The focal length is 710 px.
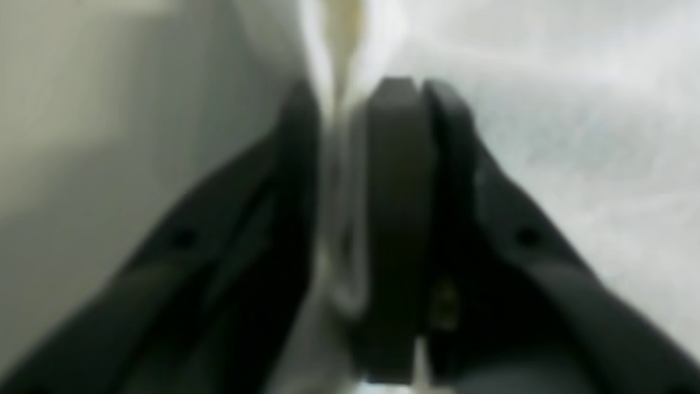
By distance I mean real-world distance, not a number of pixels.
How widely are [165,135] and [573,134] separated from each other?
0.223 feet

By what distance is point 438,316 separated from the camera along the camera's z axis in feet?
0.323

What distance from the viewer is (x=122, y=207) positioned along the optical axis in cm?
11.1

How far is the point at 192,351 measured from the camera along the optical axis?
7.8 centimetres

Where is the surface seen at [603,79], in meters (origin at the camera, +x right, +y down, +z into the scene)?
(0.044, -0.021, 0.122)

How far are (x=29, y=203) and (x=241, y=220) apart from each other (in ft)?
0.134

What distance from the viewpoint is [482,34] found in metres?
0.123

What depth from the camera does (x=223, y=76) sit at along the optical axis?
0.114 m

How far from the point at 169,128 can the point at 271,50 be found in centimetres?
2.0

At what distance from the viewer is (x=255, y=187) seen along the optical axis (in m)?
0.093

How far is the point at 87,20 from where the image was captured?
11.1cm

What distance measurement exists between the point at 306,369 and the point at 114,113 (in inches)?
1.95

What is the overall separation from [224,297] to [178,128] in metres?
0.041

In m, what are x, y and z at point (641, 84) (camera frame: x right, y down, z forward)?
(0.051, -0.020, 0.123)

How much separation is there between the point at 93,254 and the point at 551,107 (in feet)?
0.256

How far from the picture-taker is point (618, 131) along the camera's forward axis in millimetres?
121

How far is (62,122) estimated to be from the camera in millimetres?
110

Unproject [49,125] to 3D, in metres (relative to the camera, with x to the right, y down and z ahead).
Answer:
(-0.046, -0.011, 0.110)
